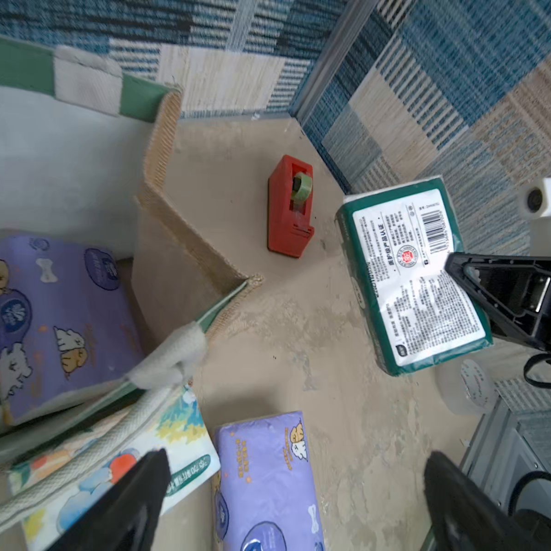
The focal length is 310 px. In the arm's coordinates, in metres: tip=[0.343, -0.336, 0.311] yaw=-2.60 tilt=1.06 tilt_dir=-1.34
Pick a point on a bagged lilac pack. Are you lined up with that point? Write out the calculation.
Bagged lilac pack: at (53, 310)
Where the gripper would land if lowered straight down: (175, 451)
Error right in the picture: about -0.115 m
Error up in the picture: about 0.092 m
Picture right, in the arm's axes = (cos(yaw), sin(yaw)) = (cos(-2.60), sin(-2.60)) = (-0.857, -0.516)
Picture up, in the arm's axes = (-sin(yaw), cos(yaw)) = (0.516, -0.857)
Move = error right * picture right + error up * picture up = -0.115 * (-0.857, -0.516) + 0.092 * (0.516, -0.857) = (0.146, -0.020) m
Goal = tip + move = (0.343, -0.336) + (0.146, -0.020) = (0.489, -0.356) m
Distance to move = sqrt(0.146^2 + (-0.020)^2) = 0.147 m
Lined up (within 0.02 m)? 0.147 >= 0.02, so no
